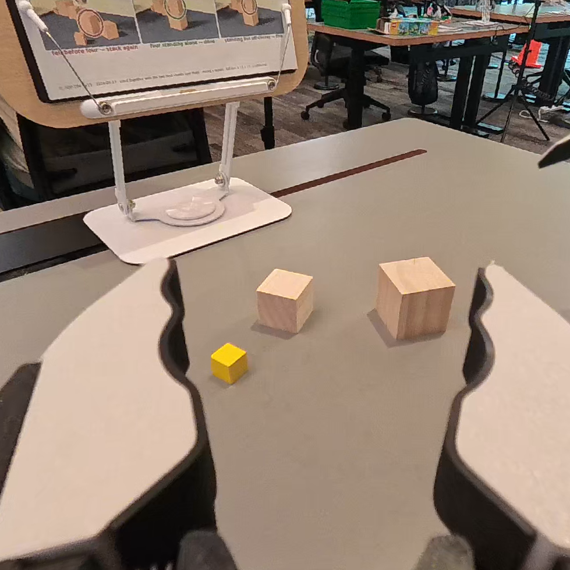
### Find the real distance, not the image one, between the spot at pixel (478,437) and the spot at pixel (245,511). (Unit: centimeters)
24.6

### Can you tell if the spot at pixel (245,511) is closer to the camera than the spot at pixel (241,49)? (yes/no)
Yes.

### Could you figure out which of the spot at pixel (472,410) and the spot at pixel (272,167) is farther away?
spot at pixel (272,167)

### How far back from the lens is the spot at pixel (546,522), in centimeters?
5.9

